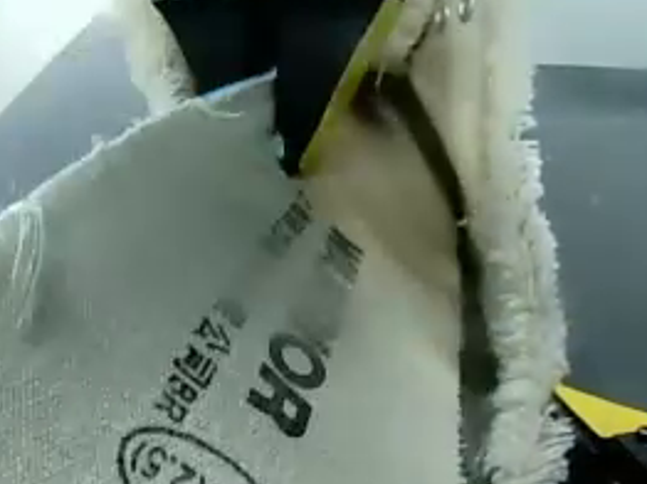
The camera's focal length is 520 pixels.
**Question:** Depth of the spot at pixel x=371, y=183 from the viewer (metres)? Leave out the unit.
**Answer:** 0.107

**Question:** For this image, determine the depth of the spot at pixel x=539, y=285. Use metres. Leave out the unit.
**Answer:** 0.087

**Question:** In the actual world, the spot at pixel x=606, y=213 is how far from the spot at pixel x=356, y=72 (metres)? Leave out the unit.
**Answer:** 0.147

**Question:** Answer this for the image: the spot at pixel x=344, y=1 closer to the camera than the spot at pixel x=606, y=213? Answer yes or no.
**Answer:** yes

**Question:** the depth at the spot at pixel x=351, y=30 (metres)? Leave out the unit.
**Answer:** 0.092

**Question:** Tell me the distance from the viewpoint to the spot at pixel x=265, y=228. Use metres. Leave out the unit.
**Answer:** 0.084

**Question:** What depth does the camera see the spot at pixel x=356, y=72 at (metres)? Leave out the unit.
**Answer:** 0.095

